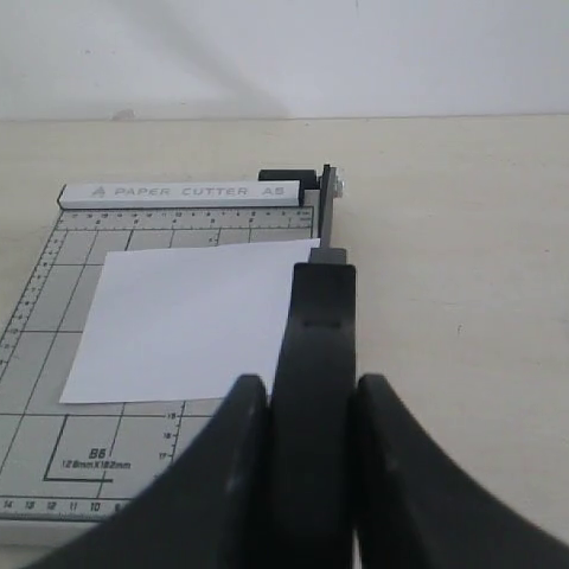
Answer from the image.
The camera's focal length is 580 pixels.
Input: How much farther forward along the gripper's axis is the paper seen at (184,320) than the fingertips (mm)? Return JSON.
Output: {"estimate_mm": 194}
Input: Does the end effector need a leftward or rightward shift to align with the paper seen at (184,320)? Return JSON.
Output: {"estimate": "left"}
